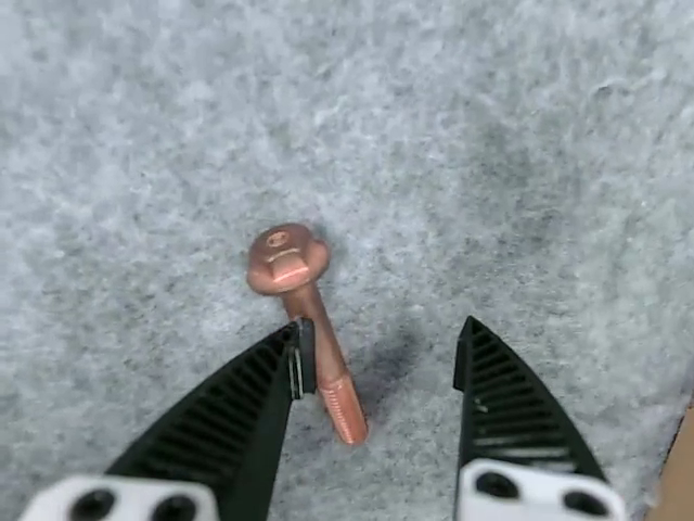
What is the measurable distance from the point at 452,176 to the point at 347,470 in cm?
10.1

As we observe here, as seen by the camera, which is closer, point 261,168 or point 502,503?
point 502,503

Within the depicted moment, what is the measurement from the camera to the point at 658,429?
18.3cm

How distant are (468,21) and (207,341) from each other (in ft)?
0.34

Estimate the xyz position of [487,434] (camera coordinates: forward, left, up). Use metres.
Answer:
(0.088, -0.027, -0.032)

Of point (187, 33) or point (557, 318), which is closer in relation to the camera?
point (187, 33)

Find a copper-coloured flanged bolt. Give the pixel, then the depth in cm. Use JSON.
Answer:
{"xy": [325, 342], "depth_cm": 12.9}

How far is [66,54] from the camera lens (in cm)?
10.2

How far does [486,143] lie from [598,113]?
3.1 cm

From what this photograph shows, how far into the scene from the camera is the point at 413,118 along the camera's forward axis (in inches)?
4.81

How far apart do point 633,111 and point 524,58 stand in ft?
0.12

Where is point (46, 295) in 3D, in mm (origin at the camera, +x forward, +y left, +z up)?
(121, 70, -10)

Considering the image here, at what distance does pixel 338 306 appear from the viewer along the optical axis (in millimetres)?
140

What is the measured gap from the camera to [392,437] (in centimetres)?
16.2

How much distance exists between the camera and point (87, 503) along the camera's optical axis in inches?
2.88

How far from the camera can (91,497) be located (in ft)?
0.24

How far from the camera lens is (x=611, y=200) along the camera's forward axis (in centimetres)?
14.2

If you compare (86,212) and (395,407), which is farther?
(395,407)
